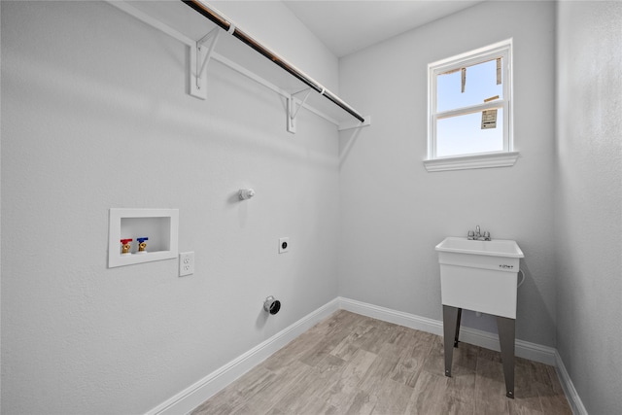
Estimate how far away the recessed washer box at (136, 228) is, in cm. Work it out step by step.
Edges: (107, 238), (178, 238)
Physical span ≈ 32.9 cm
Apparent span = 178 − 107 = 71 px
Focal length ≈ 260 px
Distance from the camera = focal length × physical span / apparent span = 260 × 32.9 / 71 = 120.5 cm
